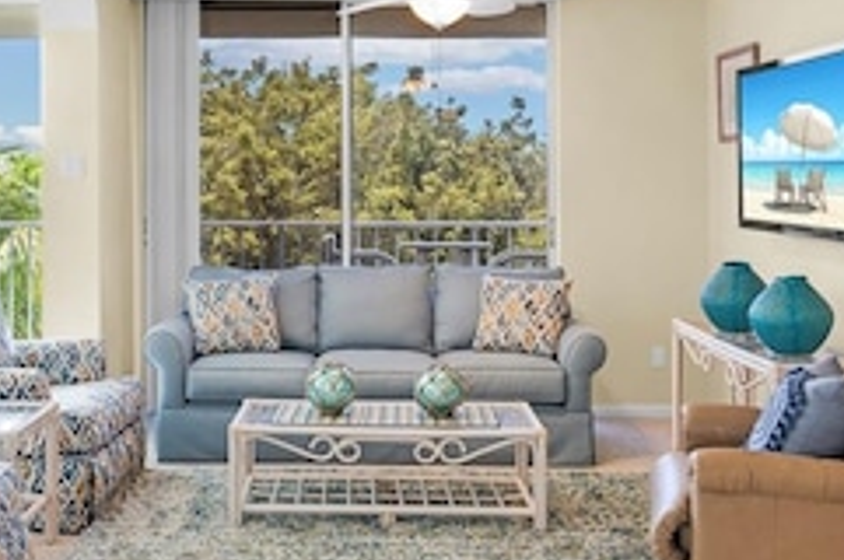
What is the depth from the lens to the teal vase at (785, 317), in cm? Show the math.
Edges: (747, 316), (834, 316)
Real span across the line of sight ≈ 32.2 cm
Apparent span = 834 - 747 = 87 px
Focal length ≈ 1220 px
Distance = focal length * real span / apparent span = 1220 * 32.2 / 87 = 451.5 cm
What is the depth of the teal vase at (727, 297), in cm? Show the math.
Edges: (743, 260), (718, 332)
Real span across the line of sight ≈ 32.9 cm
Apparent span = sqrt((743 - 718)^2 + (332 - 260)^2) = 76 px
Distance = focal length * real span / apparent span = 1220 * 32.9 / 76 = 528.1 cm
